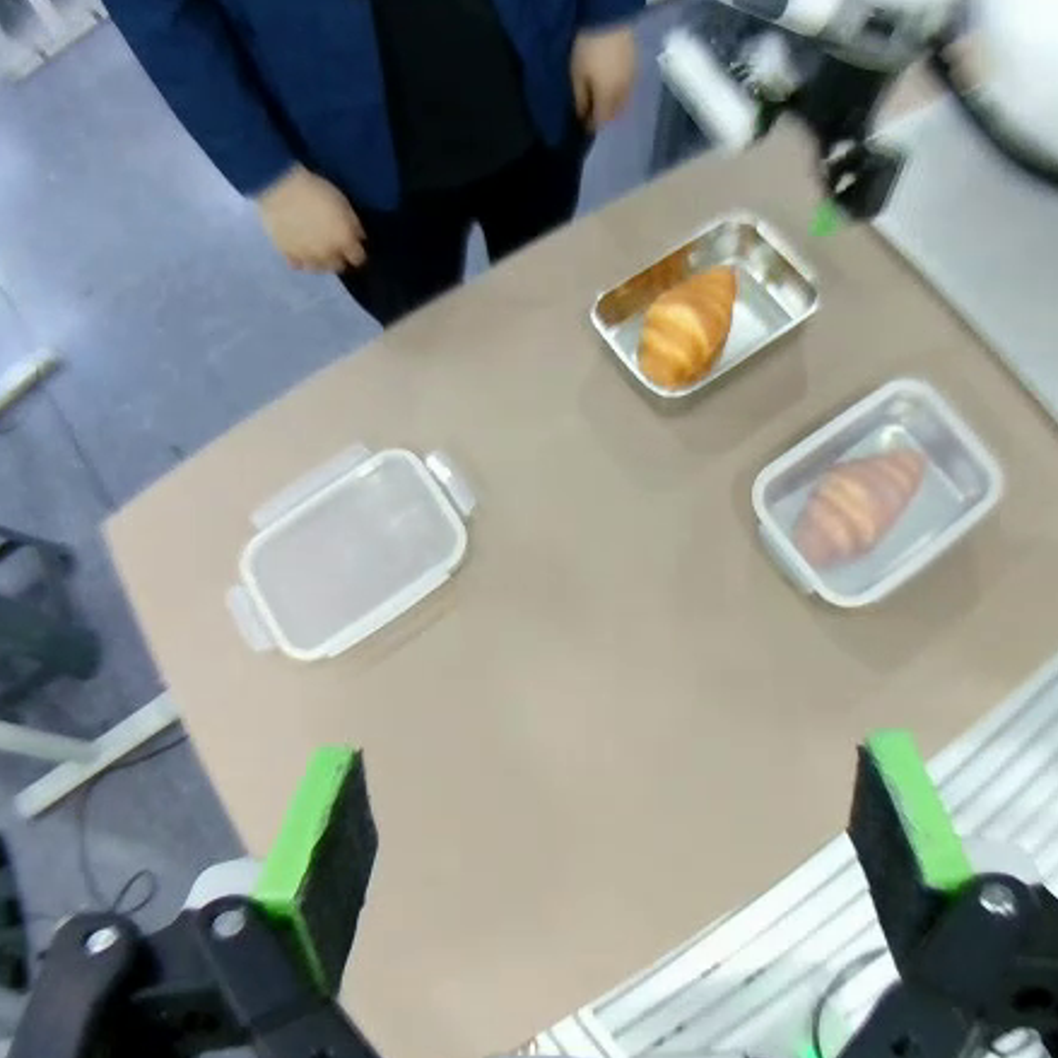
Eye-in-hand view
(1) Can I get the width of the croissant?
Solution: 7.4 centimetres
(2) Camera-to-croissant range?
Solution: 73.7 centimetres
